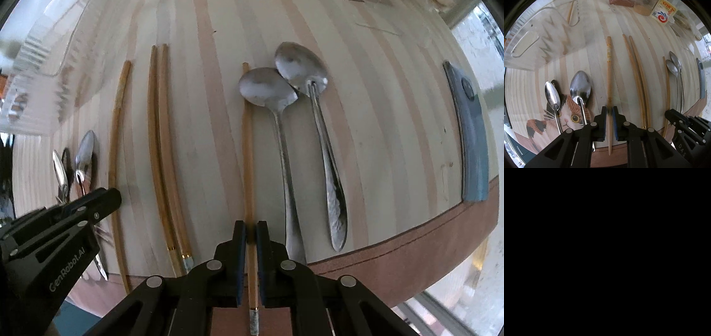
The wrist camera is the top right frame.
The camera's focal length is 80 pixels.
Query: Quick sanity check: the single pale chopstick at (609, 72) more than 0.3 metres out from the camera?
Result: No.
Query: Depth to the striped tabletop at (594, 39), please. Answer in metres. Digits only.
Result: 0.131
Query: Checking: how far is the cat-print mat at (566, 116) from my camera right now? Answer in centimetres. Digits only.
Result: 12.5
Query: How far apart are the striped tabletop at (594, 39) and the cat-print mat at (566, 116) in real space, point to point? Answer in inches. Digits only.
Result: 6.1
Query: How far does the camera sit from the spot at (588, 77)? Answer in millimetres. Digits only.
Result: 127
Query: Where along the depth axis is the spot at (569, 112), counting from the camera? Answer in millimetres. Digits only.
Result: 125
